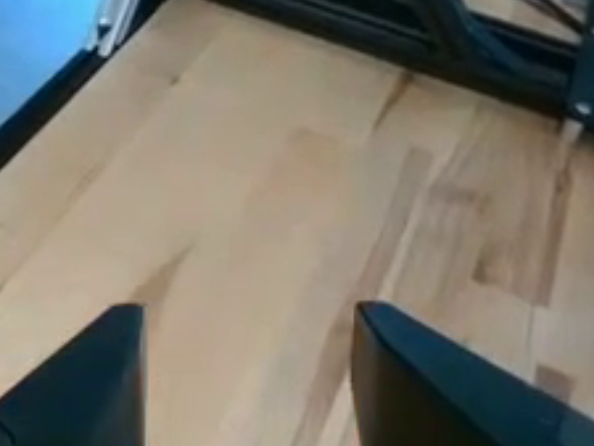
Query: Can you estimate how far the spot at [130, 402] is from the spot at [69, 130], in centimetres? Tell me briefly.
Result: Somewhere around 46.6 centimeters.
Query: How far does the spot at [252, 143] lie from the point of view of this shot, in centimetres? Tell me briefly.
Result: It's 55.3 centimeters away.
Query: which is deeper the spot at [130, 402] or the spot at [302, 310]
Tell me briefly.
Result: The spot at [302, 310], it's more distant.
Query: depth check: the spot at [286, 196] vs the spot at [85, 286], which is farther
Tell me briefly.
Result: The more distant is the spot at [286, 196].
Query: How far is the spot at [584, 336] to the spot at [252, 143], in centimetres? Tell me briefly.
Result: Looks like 22.5 centimeters.
Query: Along the viewing direction, how far away is the spot at [69, 130], in centimetres? Tell me briefly.
Result: Close to 52.8 centimeters.
Query: How far from the camera would you say the spot at [584, 336] is, in centimetres? Tell me briefly.
Result: Maybe 49.2 centimeters.
